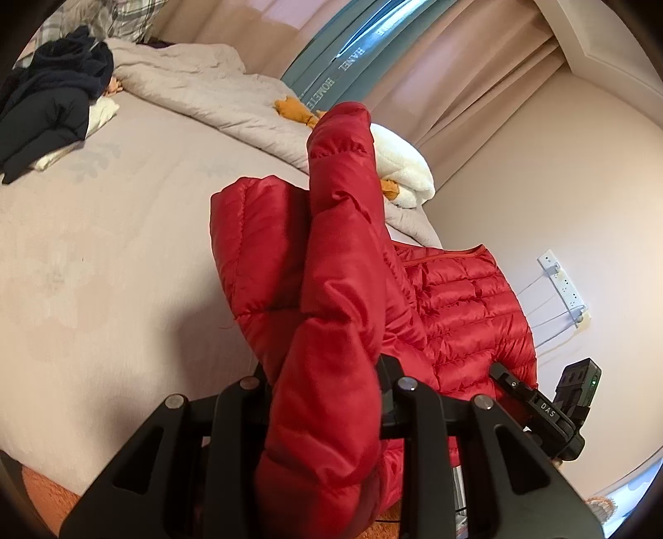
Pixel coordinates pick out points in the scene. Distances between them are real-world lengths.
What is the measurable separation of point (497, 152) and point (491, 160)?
3.19 inches

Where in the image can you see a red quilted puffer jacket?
(460,307)

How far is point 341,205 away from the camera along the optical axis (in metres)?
0.09

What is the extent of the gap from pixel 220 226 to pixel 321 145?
0.06m

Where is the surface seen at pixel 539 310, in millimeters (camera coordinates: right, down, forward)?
(980, 178, 901)

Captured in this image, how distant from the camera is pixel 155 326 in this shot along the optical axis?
239mm

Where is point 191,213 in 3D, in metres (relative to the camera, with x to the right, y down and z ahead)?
(-0.240, -0.101, 0.379)

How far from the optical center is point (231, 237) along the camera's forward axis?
0.10 metres

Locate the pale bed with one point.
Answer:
(104, 249)

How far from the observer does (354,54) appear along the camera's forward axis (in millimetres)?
991

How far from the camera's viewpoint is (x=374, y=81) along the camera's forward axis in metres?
1.11

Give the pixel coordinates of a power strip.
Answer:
[562, 286]

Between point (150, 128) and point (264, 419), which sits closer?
point (264, 419)

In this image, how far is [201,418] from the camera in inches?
2.42

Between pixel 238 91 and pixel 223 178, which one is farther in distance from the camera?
pixel 238 91

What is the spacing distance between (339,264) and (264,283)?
0.107 feet

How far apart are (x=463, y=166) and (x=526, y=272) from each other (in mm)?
930

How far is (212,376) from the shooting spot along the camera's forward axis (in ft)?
0.82

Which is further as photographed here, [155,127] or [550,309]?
[550,309]

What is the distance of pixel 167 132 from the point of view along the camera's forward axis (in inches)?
17.83
